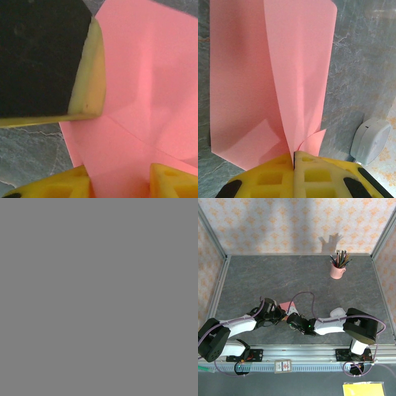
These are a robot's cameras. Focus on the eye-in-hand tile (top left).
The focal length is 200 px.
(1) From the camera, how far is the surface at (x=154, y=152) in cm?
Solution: approx. 11.0 cm
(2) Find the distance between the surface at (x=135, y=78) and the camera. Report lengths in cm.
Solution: approx. 12.9 cm
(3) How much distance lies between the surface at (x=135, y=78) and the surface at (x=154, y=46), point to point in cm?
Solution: approx. 3.0 cm
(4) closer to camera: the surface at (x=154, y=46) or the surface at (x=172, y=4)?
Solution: the surface at (x=154, y=46)
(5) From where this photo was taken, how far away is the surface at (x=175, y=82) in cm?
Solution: approx. 12.8 cm
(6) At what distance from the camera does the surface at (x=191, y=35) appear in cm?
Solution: approx. 14.1 cm
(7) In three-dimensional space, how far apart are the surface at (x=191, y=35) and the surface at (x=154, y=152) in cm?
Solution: approx. 9.2 cm
